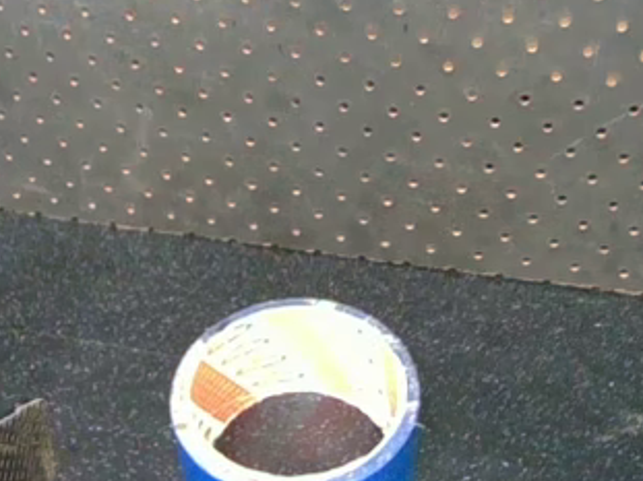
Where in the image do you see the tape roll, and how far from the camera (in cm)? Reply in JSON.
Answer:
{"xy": [300, 430], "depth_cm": 28.3}

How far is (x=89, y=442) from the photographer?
0.29 m

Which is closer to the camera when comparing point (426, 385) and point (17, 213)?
point (426, 385)

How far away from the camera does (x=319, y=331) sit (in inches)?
10.63

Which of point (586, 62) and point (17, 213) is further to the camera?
point (17, 213)

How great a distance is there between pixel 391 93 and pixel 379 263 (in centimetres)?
9.8

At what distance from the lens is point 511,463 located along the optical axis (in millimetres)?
263

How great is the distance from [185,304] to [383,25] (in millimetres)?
174

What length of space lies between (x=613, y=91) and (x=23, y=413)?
0.946 feet

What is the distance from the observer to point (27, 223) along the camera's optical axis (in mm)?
427

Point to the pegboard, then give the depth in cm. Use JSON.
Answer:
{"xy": [429, 69], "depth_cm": 32.4}

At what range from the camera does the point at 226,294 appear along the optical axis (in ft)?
1.20

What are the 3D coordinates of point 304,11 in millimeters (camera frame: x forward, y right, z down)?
(328, -8, -113)

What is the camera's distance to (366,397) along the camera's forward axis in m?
0.28

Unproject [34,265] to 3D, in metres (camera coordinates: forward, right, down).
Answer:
(0.391, -0.160, 0.013)

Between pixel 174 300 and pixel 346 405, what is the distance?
12.0 cm

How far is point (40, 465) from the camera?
95 millimetres

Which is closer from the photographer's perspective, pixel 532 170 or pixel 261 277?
pixel 532 170

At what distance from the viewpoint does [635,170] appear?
31.6 centimetres
